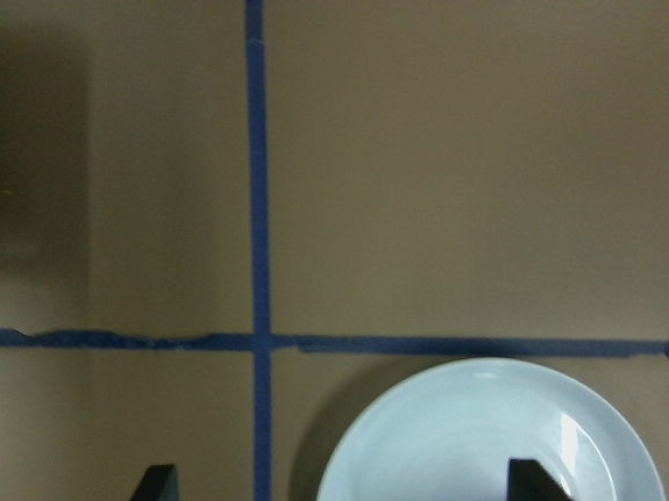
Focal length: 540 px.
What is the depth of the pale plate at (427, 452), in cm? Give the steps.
Real span ≈ 16.7 cm
Edges: (328, 465), (643, 447)
Span in pixels = √((643 - 328)² + (465 - 447)²) = 316 px
Distance = focal length · real span / span in pixels = 540 · 16.7 / 316 = 28.5 cm
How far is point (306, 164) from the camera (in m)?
0.30
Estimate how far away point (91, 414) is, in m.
0.30
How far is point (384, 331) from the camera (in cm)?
29.7
